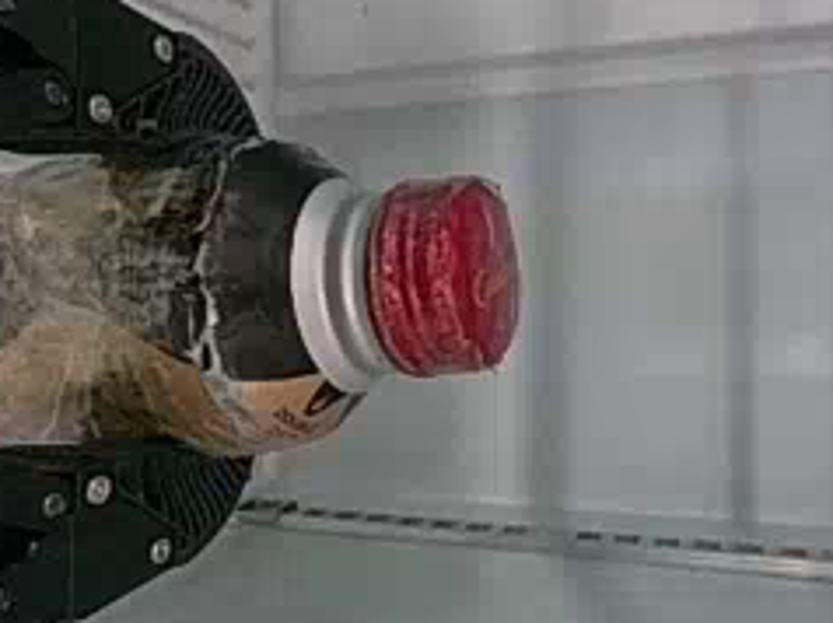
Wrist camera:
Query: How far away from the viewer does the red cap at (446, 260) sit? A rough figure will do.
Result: 11 cm
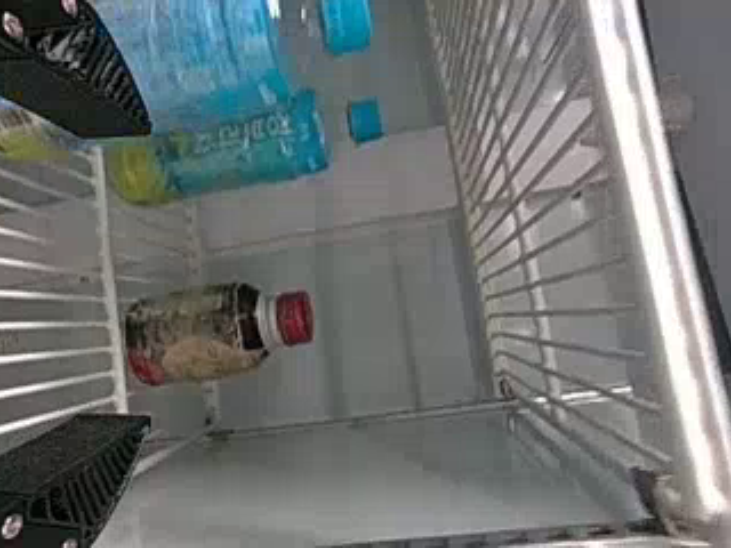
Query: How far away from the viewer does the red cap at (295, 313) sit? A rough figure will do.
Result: 34 cm
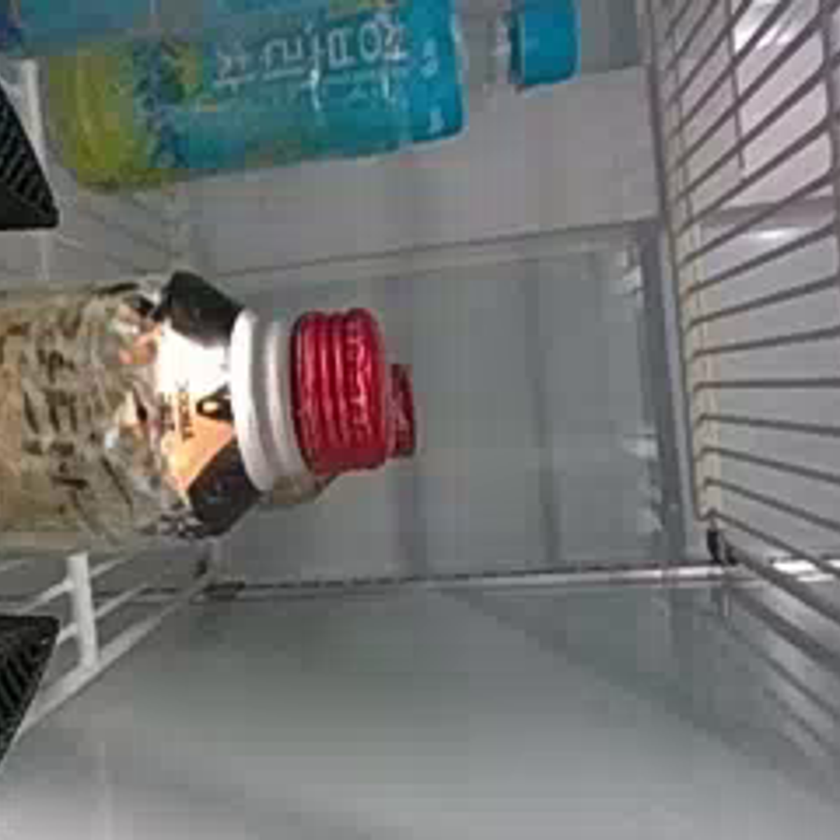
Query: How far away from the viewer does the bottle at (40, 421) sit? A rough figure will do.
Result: 16 cm
